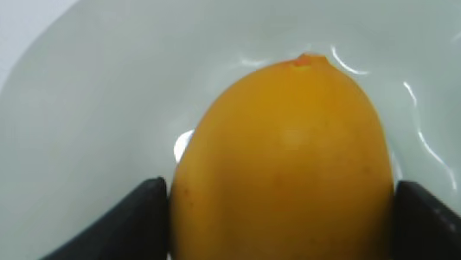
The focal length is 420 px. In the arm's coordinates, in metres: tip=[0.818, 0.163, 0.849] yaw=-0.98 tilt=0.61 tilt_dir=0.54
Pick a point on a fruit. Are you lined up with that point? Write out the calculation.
Fruit: pixel (282, 191)
Where the gripper would land if it went straight down: (279, 224)
Offset right in the image ≈ -0.002 m
Offset up in the image ≈ 0.008 m
Image right, in the arm's axes = (cos(yaw), sin(yaw)) = (cos(-0.98), sin(-0.98)) = (0.557, -0.830)
Image up, in the arm's axes = (-sin(yaw), cos(yaw)) = (0.830, 0.557)
Move = offset right · image right + offset up · image up = -0.002 · (0.557, -0.830) + 0.008 · (0.830, 0.557) = (0.006, 0.006) m
New position = tip + move = (0.818, 0.163) + (0.006, 0.006) = (0.824, 0.169) m
Distance to move = √(0.006² + 0.006²) = 0.008 m
Lined up (within 0.02 m)? 0.008 < 0.02, so yes
